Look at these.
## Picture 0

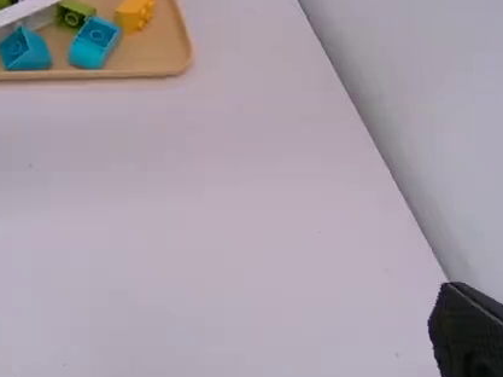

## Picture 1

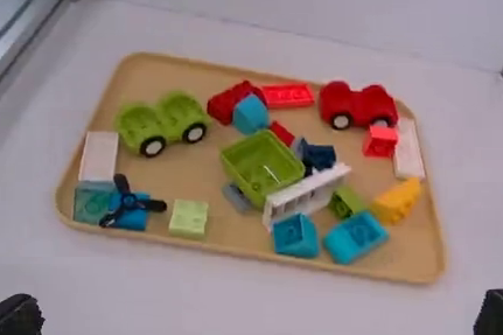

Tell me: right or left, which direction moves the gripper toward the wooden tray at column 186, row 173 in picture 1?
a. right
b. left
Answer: b
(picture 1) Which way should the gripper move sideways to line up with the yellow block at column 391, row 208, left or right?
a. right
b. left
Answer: a
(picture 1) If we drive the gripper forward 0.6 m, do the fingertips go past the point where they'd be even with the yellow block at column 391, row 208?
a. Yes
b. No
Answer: a
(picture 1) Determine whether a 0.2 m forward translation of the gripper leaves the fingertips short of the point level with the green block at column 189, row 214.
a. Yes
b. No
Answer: a
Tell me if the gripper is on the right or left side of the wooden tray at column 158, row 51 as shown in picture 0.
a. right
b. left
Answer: a
